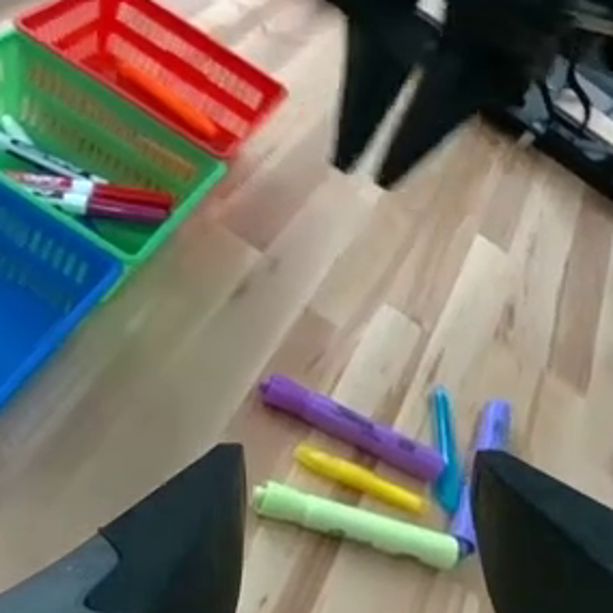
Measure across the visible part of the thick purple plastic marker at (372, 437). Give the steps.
Real size ≈ 12.0 cm
Edges: (261, 382), (439, 470)
Size in the image = √((439 − 261)² + (470 − 382)²) = 199 px
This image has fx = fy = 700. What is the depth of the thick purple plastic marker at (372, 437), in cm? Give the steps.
Distance = focal length × real size / size in the image = 700 × 12.0 / 199 = 42.2 cm
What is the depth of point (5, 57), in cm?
41.5
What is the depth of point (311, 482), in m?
0.397
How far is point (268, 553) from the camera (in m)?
0.362
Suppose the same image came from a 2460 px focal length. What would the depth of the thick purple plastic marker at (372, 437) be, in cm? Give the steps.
Distance = focal length × real size / size in the image = 2460 × 12.0 / 199 = 148.3 cm
